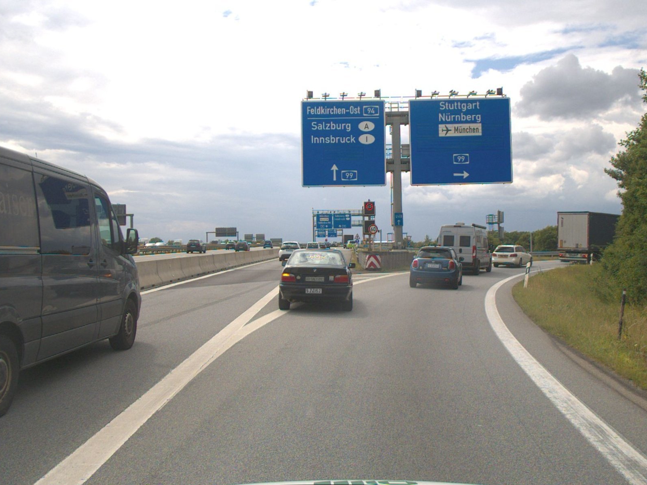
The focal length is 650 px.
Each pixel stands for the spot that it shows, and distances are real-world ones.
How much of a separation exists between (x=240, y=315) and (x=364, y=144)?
106 feet

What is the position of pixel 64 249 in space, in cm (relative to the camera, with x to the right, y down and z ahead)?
(-275, 7, 696)

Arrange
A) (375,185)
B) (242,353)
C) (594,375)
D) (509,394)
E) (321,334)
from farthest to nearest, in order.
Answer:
(375,185)
(321,334)
(242,353)
(594,375)
(509,394)

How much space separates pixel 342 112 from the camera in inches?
1757

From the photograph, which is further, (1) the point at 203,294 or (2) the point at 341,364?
(1) the point at 203,294

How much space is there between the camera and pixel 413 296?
1911 centimetres

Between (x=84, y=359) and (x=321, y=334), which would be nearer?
(x=84, y=359)

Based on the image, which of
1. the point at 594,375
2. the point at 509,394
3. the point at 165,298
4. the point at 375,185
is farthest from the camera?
the point at 375,185

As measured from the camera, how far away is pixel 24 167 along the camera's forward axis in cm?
623

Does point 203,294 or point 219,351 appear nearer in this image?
point 219,351

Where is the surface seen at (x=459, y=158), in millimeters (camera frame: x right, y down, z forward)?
(9298, -5482, 44636)

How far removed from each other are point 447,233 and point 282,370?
27.1 m

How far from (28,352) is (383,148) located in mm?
39770

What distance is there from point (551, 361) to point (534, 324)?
13.9ft

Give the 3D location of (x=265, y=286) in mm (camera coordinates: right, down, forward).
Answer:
(-2013, 1444, 22472)

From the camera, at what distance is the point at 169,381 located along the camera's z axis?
23.7 feet

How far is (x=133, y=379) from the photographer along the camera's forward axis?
723cm

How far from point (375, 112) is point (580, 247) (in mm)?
20169

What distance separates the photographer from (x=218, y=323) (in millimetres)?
12350

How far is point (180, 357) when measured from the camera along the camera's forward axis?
866 centimetres

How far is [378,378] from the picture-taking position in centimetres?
745

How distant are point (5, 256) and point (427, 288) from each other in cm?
1820

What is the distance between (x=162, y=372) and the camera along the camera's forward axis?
25.3ft
